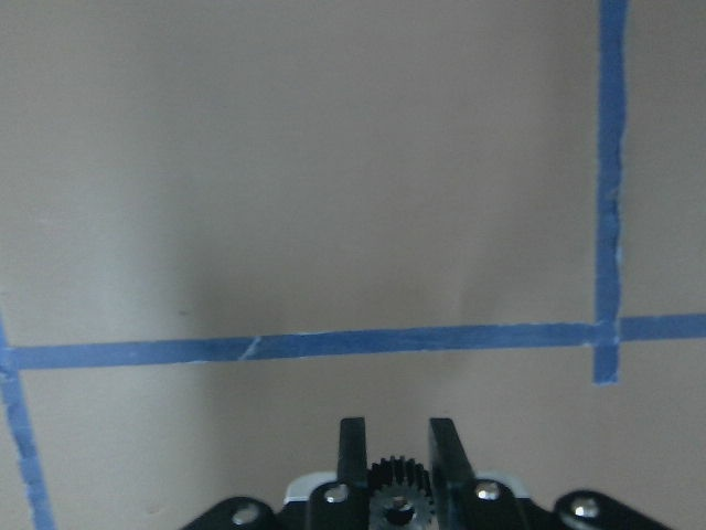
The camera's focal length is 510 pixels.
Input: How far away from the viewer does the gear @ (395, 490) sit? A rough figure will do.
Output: 0.14 meters
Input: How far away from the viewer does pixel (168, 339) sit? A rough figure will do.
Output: 0.20 meters
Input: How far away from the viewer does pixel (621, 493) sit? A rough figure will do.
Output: 0.21 meters
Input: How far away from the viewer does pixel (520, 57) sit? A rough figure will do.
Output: 0.18 meters
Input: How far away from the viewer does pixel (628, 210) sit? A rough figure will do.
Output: 0.19 meters
